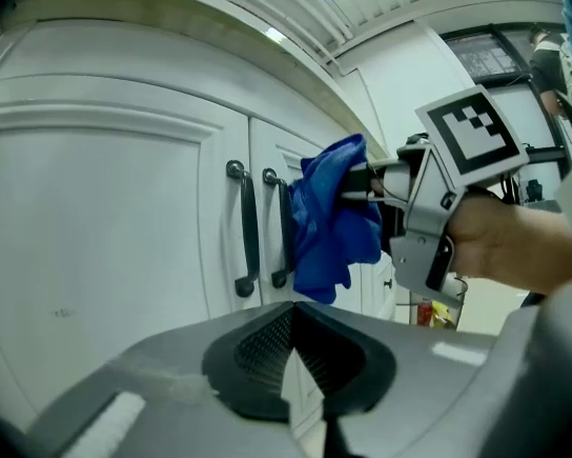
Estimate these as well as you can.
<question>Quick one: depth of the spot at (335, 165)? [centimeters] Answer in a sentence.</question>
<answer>The depth is 13.7 cm.</answer>
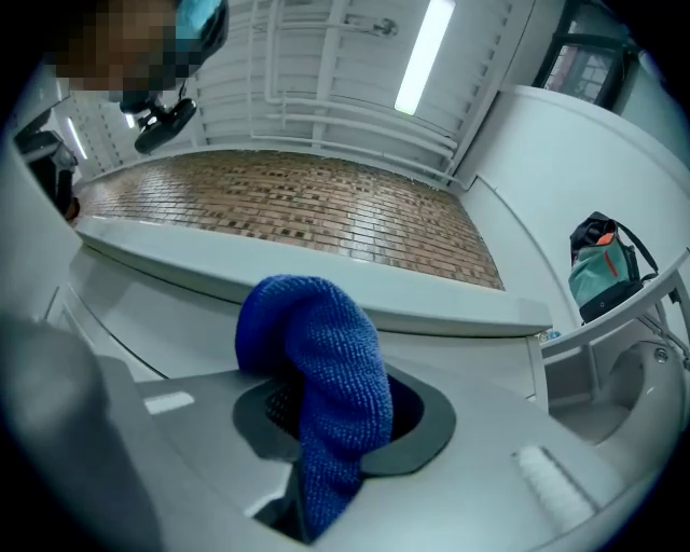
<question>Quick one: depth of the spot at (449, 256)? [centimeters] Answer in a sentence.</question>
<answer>The depth is 96.3 cm.</answer>
